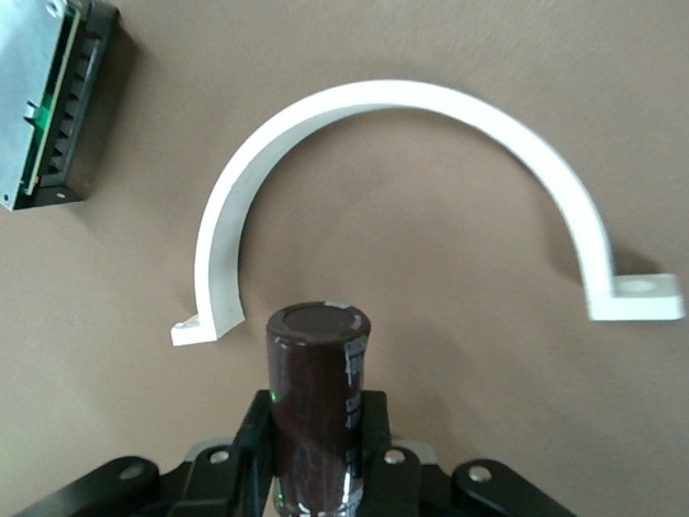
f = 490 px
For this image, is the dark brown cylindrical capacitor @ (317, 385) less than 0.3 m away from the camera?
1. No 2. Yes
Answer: 2
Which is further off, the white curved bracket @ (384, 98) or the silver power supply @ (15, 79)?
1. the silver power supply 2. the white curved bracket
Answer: 1
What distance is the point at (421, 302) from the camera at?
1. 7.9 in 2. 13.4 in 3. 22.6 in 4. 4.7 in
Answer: 1
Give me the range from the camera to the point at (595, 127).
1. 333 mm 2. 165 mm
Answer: 2
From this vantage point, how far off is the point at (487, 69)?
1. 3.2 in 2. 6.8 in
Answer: 2
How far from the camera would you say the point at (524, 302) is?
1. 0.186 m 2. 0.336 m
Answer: 1
